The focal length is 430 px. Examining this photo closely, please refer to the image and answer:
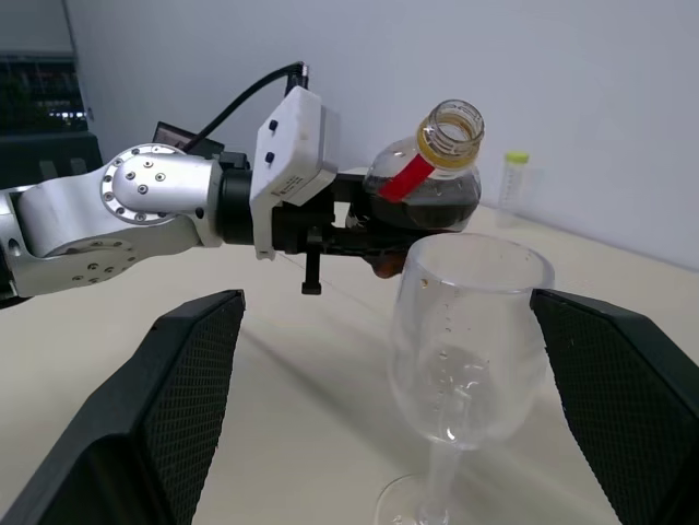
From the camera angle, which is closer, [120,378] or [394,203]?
[120,378]

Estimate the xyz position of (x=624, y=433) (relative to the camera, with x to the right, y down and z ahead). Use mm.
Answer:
(46, 28, 69)

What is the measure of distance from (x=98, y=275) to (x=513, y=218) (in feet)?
1.901

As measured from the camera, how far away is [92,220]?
23.9 cm

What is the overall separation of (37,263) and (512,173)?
22.95 inches

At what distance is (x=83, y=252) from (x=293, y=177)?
0.438 feet

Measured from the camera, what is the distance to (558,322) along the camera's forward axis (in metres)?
0.092

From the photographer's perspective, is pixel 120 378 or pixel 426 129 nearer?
pixel 120 378

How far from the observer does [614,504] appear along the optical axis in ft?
0.235

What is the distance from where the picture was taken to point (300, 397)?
1.152 ft

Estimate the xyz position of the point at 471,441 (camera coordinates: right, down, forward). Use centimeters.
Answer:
(5.5, 7.8, 18.6)

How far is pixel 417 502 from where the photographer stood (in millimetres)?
272

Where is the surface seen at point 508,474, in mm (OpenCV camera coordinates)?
(111, 143, 287)

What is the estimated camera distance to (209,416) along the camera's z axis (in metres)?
0.078

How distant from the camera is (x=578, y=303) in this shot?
0.281 ft

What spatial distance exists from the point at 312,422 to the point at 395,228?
0.555 ft

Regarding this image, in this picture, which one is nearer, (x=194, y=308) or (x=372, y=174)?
(x=194, y=308)

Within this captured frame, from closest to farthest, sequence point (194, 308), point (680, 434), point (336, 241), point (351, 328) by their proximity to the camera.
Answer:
point (680, 434) < point (194, 308) < point (336, 241) < point (351, 328)

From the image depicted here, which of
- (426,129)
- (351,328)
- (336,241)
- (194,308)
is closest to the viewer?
(194,308)

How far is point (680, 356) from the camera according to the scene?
67 millimetres

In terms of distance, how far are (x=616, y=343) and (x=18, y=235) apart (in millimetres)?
276

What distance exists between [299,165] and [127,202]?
0.112m

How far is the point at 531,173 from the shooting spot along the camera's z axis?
65.8 centimetres
